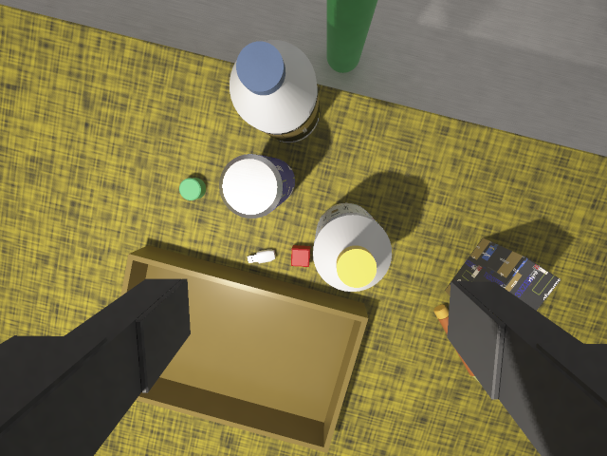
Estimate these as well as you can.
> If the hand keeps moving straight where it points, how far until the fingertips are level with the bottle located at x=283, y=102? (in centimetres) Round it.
15
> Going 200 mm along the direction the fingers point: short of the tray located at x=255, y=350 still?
yes
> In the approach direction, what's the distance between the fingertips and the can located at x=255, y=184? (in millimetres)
175
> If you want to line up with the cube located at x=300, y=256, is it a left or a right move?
left
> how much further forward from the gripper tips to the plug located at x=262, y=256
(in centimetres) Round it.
30
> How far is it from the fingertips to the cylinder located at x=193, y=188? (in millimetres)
322
